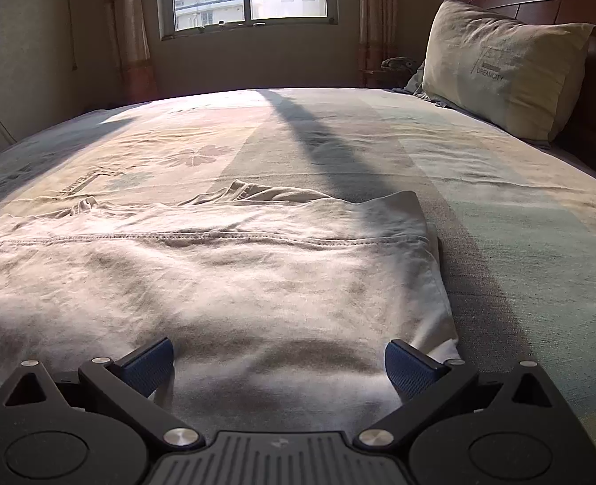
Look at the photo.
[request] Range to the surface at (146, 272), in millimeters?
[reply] 195
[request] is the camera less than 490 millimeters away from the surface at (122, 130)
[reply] No
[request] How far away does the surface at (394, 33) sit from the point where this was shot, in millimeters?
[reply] 1981
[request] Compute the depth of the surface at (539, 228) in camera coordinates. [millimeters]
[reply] 260
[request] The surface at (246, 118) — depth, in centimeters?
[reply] 67.4
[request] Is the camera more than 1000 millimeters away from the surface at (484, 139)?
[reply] No
